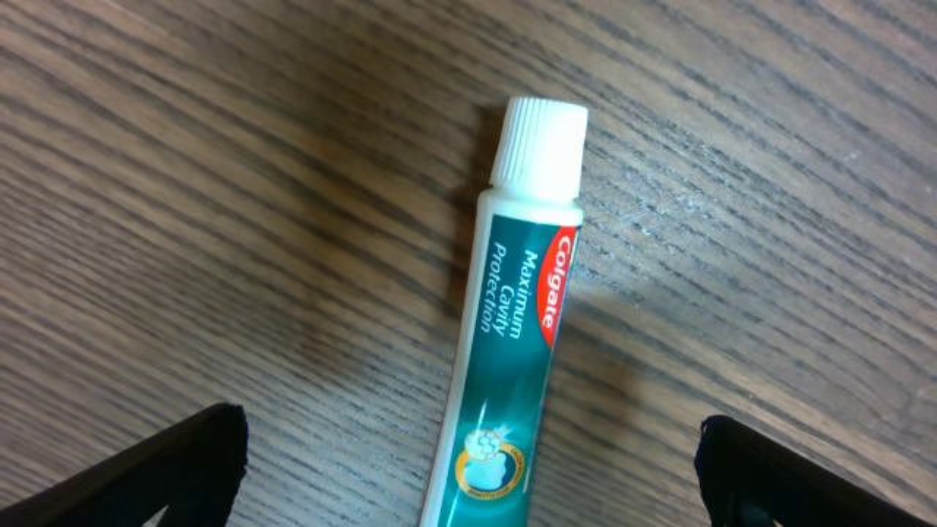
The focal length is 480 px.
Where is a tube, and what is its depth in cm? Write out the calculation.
Position in the image: (529, 221)
Edges: (465, 309), (558, 326)
Apparent size = sqrt((558 - 465)^2 + (326 - 309)^2) = 95 px
Actual size: about 1.9 cm
Distance = focal length * actual size / apparent size = 480 * 1.9 / 95 = 9.6 cm
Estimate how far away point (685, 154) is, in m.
0.109
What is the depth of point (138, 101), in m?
0.108
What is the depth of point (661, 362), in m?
0.117
